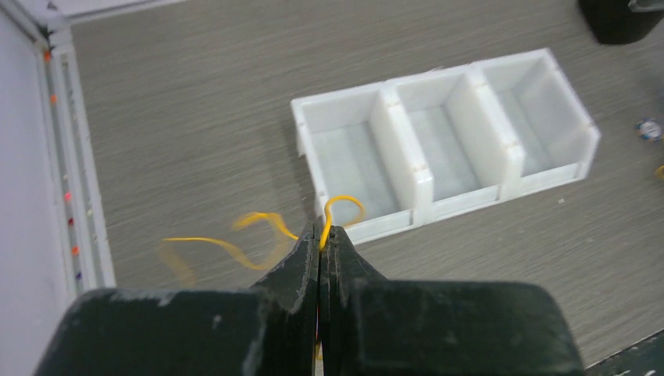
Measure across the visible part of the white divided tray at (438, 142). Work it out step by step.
True size: about 18.5 cm
Edge pixels: (434, 71), (463, 212)
Size in the image = sqrt((463 - 434)^2 + (212 - 71)^2) = 144 px
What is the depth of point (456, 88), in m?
0.467
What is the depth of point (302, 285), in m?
0.081
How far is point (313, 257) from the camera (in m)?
0.102
